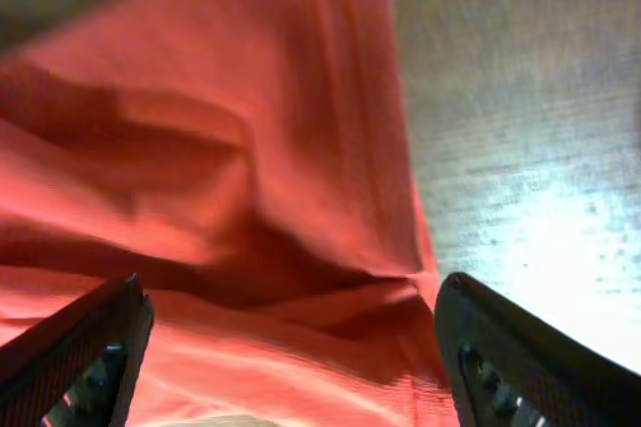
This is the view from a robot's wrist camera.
The gripper-frame vertical offset from the gripper line to the cloth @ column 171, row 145 comes out to 33 mm up.
Horizontally, the cloth is offset from the gripper to the left.
Along where the gripper points, the separation between its tips and the cloth is 47 mm.
